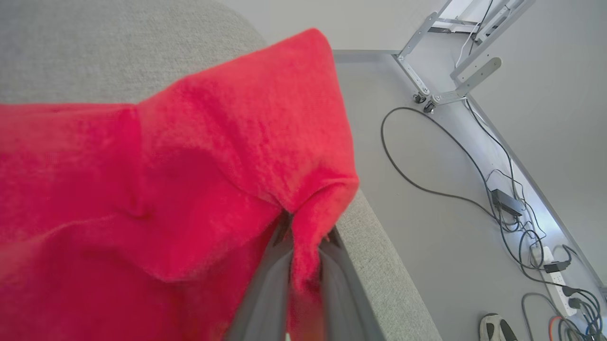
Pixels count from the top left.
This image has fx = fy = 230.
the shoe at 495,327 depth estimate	49 centimeters
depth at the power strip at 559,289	64 centimeters
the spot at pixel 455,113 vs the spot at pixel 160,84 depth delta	70 centimeters
